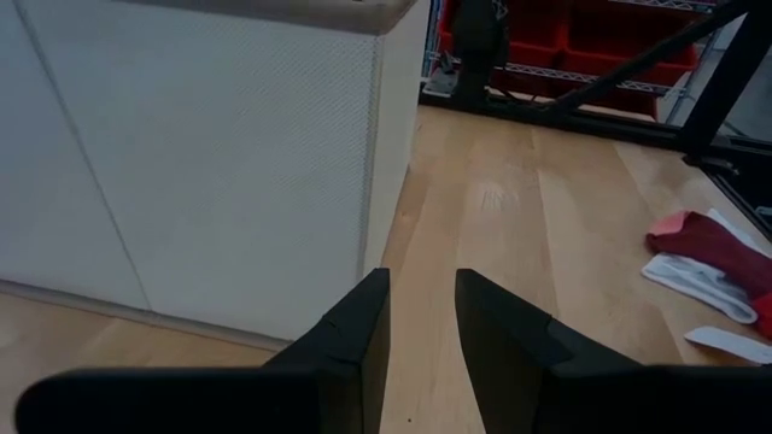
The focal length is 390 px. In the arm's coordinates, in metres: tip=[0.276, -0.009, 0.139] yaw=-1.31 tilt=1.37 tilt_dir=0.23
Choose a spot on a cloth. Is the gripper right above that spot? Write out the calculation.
Cloth: pixel (677, 271)
Going straight down, the gripper lands: below the image
Offset right in the image ≈ 0.265 m
Offset up in the image ≈ 0.187 m
Image right, in the arm's axes = (cos(yaw), sin(yaw)) = (cos(-1.31), sin(-1.31)) = (0.258, -0.966)
Image up, in the arm's axes = (-sin(yaw), cos(yaw)) = (0.966, 0.258)
Move = offset right × image right + offset up × image up = 0.265 × (0.258, -0.966) + 0.187 × (0.966, 0.258) = (0.249, -0.208) m
Goal = tip + move = (0.276, -0.009) + (0.249, -0.208) = (0.525, -0.217) m
Length of the move = √(0.249² + (-0.208)²) = 0.324 m
Lined up (within 0.02 m)? 0.324 ≥ 0.02, so no
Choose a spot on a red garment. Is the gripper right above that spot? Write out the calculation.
Red garment: pixel (690, 235)
Going straight down, the gripper lands: below the image
Offset right in the image ≈ 0.292 m
Offset up in the image ≈ 0.223 m
Image right, in the arm's axes = (cos(yaw), sin(yaw)) = (cos(-1.31), sin(-1.31)) = (0.258, -0.966)
Image up, in the arm's axes = (-sin(yaw), cos(yaw)) = (0.966, 0.258)
Move = offset right × image right + offset up × image up = 0.292 × (0.258, -0.966) + 0.223 × (0.966, 0.258) = (0.291, -0.225) m
Goal = tip + move = (0.276, -0.009) + (0.291, -0.225) = (0.567, -0.234) m
Length of the move = √(0.291² + (-0.225)²) = 0.368 m
Lined up (within 0.02 m)? 0.368 ≥ 0.02, so no
